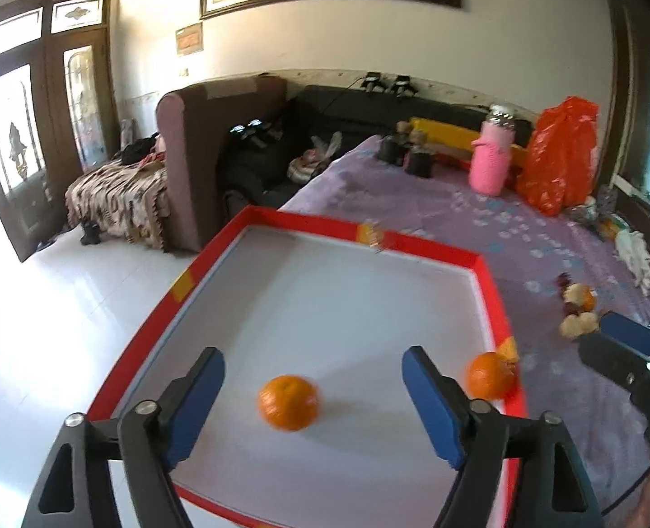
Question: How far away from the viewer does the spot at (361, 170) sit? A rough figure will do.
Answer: About 47 centimetres.

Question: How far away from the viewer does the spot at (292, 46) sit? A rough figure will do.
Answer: About 151 centimetres.

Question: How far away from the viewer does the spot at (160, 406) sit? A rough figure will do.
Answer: About 6 centimetres.

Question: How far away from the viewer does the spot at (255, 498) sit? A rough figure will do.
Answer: About 11 centimetres.

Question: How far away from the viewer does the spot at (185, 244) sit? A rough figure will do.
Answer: About 146 centimetres.

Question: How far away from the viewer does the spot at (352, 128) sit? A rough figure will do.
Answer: About 149 centimetres.

